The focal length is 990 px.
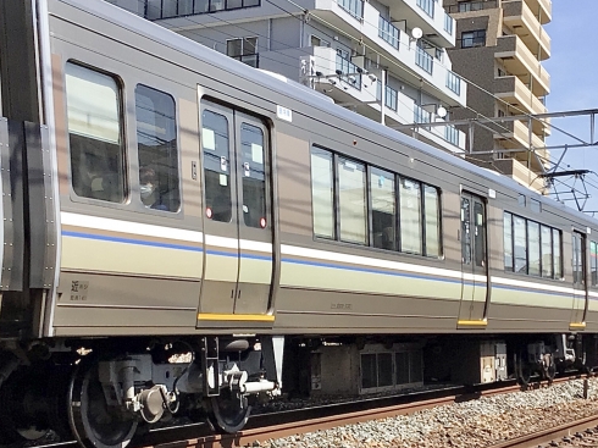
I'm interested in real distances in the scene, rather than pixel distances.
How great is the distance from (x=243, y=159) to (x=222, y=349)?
1.64 meters

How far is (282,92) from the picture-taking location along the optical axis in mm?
9148

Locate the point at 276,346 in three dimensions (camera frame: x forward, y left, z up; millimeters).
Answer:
(9140, 208, -1122)

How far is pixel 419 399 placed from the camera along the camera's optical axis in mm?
13916

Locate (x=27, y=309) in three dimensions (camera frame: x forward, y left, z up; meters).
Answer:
(6.22, 1.72, -0.54)

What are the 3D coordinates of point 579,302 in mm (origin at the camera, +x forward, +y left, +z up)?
(18816, -5240, -1462)

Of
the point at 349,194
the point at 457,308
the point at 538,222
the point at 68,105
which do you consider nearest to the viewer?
the point at 68,105

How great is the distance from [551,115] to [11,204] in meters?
15.7

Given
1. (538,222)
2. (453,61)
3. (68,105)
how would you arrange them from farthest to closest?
(453,61) → (538,222) → (68,105)

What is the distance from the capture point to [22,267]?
20.0ft

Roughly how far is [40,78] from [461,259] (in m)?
8.00

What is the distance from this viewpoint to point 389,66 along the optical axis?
131ft

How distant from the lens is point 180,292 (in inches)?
296

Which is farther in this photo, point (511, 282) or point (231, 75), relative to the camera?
point (511, 282)

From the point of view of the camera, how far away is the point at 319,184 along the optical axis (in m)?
9.63

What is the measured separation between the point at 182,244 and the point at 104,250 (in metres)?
0.96

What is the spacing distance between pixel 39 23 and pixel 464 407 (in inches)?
337

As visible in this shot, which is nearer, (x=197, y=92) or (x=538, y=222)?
(x=197, y=92)

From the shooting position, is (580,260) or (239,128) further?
(580,260)

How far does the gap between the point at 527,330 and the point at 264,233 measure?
840cm

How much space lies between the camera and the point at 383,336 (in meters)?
12.6

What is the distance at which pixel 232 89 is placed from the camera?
8352 mm

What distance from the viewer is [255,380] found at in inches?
359
